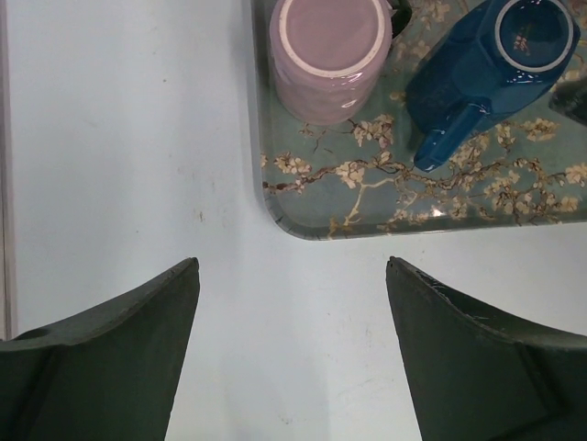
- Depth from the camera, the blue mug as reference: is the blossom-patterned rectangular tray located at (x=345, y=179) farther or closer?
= farther
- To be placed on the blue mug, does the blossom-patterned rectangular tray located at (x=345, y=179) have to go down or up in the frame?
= up
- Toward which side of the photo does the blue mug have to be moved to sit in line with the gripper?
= left
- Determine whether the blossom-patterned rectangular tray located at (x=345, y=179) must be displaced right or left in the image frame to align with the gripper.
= left
